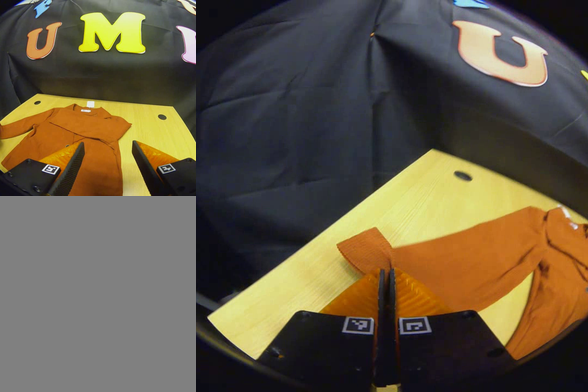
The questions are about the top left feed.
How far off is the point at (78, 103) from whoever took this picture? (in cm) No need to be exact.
approx. 67 centimetres
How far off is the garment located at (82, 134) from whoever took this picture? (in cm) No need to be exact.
approx. 40 centimetres
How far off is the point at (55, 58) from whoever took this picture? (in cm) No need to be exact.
approx. 57 centimetres
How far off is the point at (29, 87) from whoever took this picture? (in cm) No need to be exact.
approx. 76 centimetres
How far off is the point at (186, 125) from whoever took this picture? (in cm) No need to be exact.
approx. 59 centimetres
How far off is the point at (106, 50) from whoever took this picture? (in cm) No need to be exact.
approx. 48 centimetres
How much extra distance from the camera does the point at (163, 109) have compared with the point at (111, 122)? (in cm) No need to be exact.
approx. 12 centimetres
